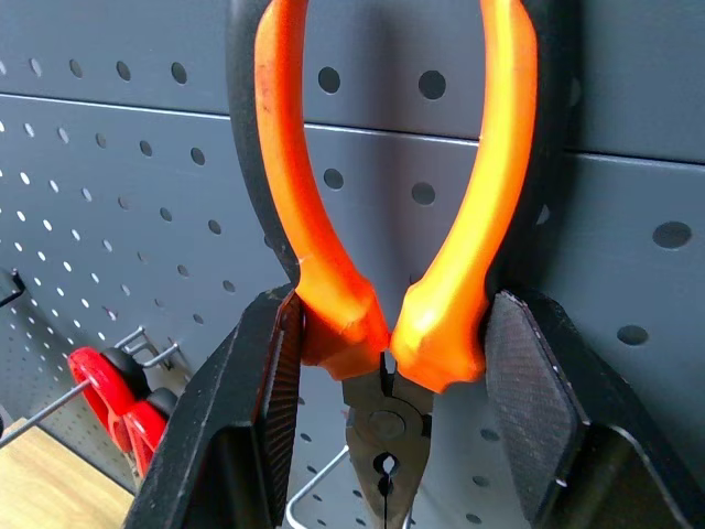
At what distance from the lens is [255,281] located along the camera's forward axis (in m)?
0.150

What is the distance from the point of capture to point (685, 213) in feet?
0.263

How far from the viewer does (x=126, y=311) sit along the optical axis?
0.218m

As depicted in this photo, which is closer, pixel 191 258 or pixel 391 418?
pixel 391 418

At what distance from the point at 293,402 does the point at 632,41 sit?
0.084m

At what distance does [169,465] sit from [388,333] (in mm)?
50

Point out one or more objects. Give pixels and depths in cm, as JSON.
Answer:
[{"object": "orange-and-black pliers", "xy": [300, 198], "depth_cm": 7.9}]

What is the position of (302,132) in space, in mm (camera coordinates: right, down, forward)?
(-8, -23, 77)

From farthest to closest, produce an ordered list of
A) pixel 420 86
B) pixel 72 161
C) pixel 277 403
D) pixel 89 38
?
pixel 72 161
pixel 89 38
pixel 420 86
pixel 277 403

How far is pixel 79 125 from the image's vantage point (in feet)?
0.518

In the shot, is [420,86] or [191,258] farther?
[191,258]

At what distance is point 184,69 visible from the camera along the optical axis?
120mm

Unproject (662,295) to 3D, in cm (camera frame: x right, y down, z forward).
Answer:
(6.6, 0.6, 9.0)

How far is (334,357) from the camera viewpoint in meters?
0.090

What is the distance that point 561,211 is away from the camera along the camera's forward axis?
90 mm

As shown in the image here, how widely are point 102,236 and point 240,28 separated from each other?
0.507 ft

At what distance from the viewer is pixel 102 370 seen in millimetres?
187

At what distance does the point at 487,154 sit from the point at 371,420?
6.5 centimetres
